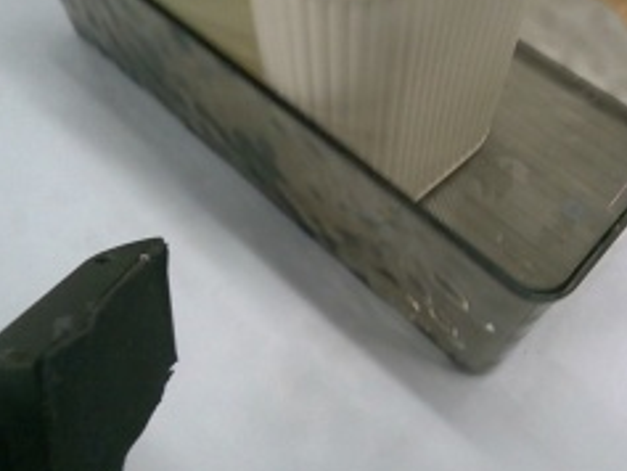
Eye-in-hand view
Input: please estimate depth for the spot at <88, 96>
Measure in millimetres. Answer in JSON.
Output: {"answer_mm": 273}
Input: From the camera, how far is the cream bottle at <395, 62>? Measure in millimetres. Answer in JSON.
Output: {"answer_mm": 147}
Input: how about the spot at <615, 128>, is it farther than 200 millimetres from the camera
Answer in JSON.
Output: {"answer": true}
